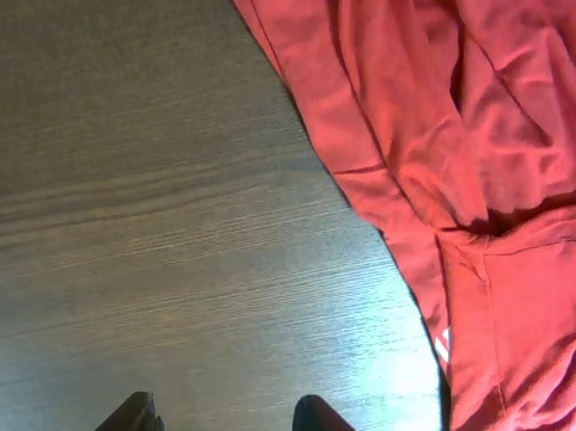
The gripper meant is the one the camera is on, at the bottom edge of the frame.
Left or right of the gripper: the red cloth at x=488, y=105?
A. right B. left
A
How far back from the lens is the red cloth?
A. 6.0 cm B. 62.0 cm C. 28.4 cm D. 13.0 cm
C
